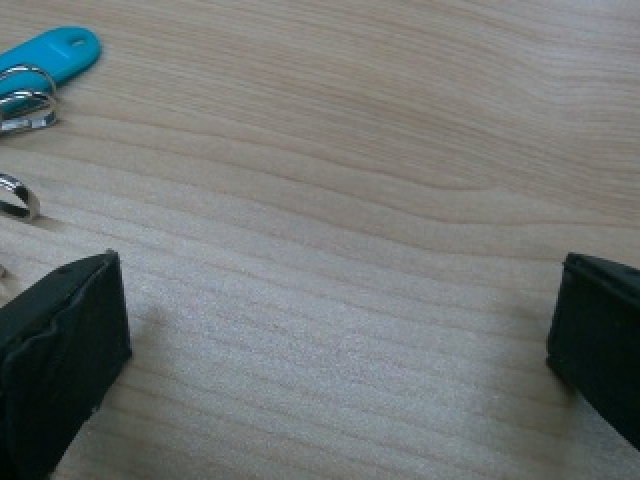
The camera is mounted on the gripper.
How far back from the lens is pixel (65, 125)? In mm, please. Answer in JSON.

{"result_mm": 121}

Which of these is closer to the viewer: pixel (605, 403) or the blue tag at (27, 57)? Answer in JSON.

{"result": "pixel (605, 403)"}

Compared with pixel (123, 247), is pixel (363, 107) farther from the camera? Answer in JSON.

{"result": true}

Would you say pixel (129, 285) sits under 40 mm away from the camera? Answer in JSON.

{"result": false}

Need depth of pixel (153, 211) from the camera. In mm, please. Answer in JSON.

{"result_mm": 110}

Give me the range from the camera to pixel (289, 407). In mm, please. Answer in JSON.

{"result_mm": 91}

What's the length of the vector from the blue tag at (27, 57) to pixel (153, 211)? In mm, please. Answer in JSON.

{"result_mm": 68}

